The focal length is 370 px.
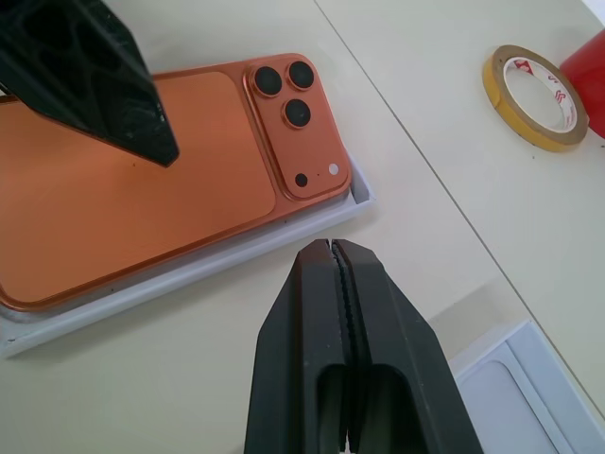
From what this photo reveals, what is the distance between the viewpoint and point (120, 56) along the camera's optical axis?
10.1cm

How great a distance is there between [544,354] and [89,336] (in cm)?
23.7

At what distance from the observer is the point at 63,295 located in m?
0.143

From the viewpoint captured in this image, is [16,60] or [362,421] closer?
[362,421]

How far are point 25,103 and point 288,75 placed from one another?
13.6 centimetres

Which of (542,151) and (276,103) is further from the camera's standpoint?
(542,151)

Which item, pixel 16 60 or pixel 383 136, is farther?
pixel 383 136

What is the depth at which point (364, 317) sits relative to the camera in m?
0.065

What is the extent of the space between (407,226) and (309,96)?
10.0cm

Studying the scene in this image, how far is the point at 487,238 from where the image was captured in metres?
0.255

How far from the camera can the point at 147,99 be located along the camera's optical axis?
11.0cm

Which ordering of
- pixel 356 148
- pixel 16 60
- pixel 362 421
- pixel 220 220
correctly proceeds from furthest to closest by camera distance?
1. pixel 356 148
2. pixel 220 220
3. pixel 16 60
4. pixel 362 421

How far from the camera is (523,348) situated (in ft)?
0.710

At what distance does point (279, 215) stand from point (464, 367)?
12.8 cm

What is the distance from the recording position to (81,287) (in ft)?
0.478

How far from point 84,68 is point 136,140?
2.4 cm

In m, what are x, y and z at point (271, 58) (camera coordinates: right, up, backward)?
(-0.014, 0.091, -0.201)

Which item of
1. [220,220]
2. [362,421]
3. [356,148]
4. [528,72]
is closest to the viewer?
[362,421]

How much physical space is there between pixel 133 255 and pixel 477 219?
22.2 centimetres

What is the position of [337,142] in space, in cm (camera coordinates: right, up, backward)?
(2.2, 4.8, -21.2)

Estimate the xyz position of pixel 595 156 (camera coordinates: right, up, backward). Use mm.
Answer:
(282, 67, -349)

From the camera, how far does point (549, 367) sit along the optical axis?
21.1 cm

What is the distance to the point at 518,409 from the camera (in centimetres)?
20.6
